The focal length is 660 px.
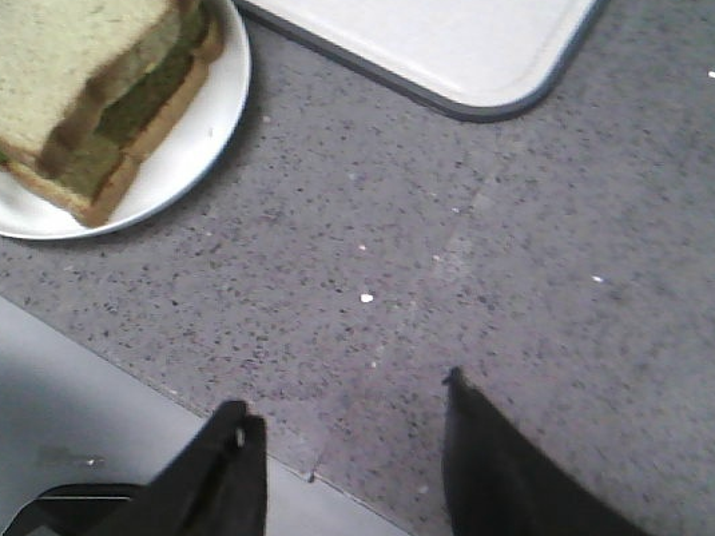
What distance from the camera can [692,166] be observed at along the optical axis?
0.347 meters

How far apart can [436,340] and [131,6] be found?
20.8 centimetres

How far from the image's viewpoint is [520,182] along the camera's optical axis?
344mm

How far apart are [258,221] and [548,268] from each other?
0.147 metres

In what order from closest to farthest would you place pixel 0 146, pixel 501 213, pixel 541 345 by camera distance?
pixel 0 146 → pixel 541 345 → pixel 501 213

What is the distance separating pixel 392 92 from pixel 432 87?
0.023 metres

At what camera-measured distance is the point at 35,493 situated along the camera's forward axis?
113.8 cm

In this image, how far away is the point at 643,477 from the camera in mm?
296

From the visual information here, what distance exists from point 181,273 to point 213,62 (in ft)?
0.400

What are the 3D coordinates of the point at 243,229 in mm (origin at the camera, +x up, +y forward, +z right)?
(20, 335, -58)

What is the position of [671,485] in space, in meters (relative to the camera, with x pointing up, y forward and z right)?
(-0.095, 0.295, 0.137)

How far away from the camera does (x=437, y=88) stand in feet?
1.160

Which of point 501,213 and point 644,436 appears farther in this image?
point 501,213

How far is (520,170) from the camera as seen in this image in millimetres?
347

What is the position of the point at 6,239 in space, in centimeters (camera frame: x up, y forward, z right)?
(1.4, 33.3, -17.9)

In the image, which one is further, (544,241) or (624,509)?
(544,241)

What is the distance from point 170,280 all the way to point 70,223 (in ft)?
0.192

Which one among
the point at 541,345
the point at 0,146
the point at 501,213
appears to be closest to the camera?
the point at 0,146

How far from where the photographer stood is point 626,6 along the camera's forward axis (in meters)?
0.381

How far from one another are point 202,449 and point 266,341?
0.736ft

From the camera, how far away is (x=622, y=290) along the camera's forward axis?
12.77 inches

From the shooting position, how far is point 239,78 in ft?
1.131

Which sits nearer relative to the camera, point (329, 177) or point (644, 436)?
point (644, 436)
